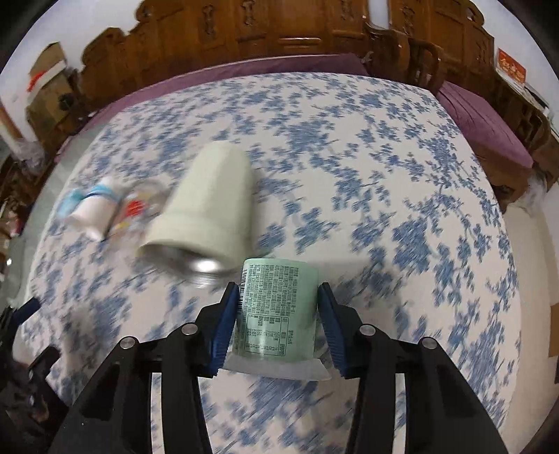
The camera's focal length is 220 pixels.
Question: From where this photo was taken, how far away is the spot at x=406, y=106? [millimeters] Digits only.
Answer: 321

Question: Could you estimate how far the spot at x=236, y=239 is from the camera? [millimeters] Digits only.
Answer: 160

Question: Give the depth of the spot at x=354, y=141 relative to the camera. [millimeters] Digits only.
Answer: 277

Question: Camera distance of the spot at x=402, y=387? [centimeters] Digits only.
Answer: 13.5

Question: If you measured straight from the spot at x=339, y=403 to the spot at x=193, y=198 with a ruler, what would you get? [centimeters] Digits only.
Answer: 21.2

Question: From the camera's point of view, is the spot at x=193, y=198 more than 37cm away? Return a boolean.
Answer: false

